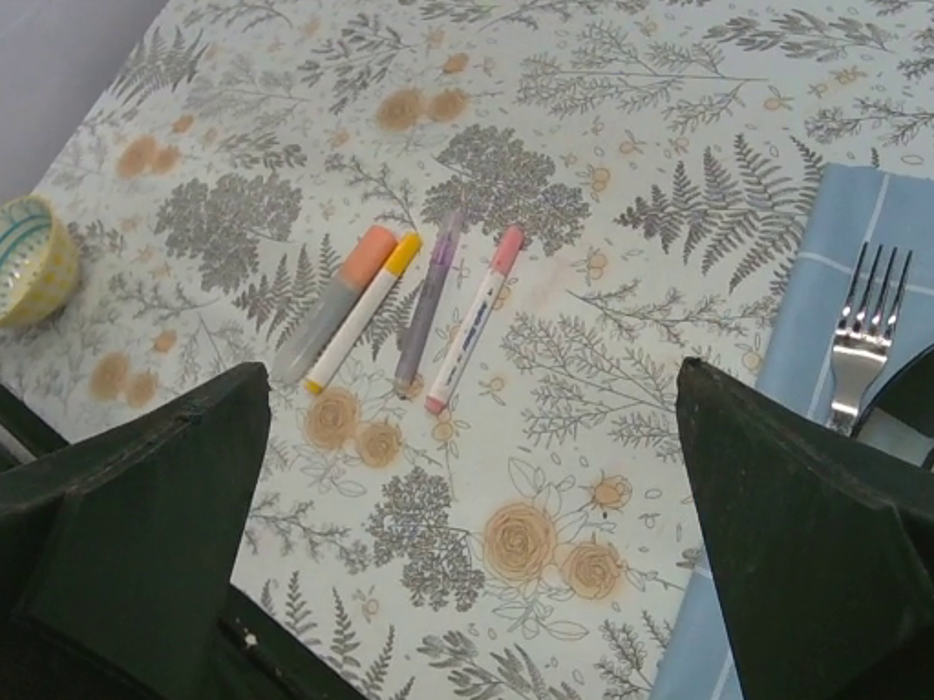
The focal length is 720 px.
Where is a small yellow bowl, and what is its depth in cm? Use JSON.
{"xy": [17, 269], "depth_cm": 62.2}
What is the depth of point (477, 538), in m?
0.384
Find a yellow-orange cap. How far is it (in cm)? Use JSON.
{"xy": [408, 247], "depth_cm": 48.3}
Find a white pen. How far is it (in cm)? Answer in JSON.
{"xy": [509, 247], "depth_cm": 44.4}
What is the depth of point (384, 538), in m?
0.405
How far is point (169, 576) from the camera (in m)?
0.101
